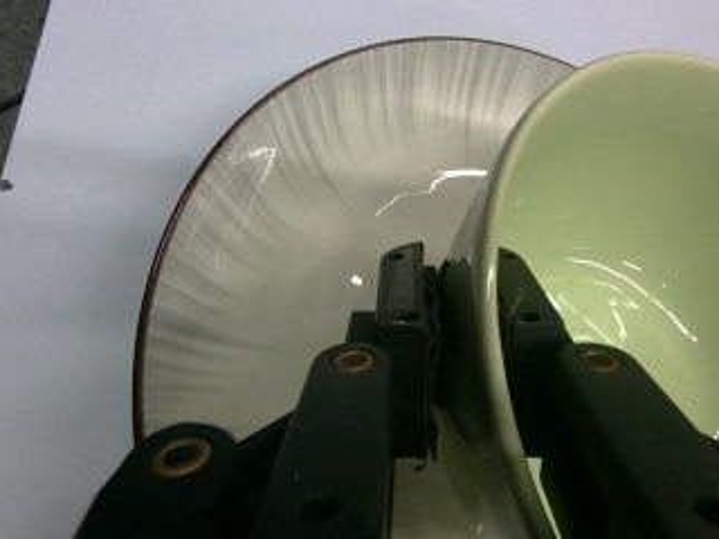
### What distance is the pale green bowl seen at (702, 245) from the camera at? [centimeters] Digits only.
15.2

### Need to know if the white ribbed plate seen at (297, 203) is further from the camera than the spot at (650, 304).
no

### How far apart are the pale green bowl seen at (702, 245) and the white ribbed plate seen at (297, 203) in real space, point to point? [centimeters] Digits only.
13.2

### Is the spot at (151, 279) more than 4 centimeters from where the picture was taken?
yes

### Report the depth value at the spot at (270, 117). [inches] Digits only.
4.6

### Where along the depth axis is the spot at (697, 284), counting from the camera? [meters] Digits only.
0.156

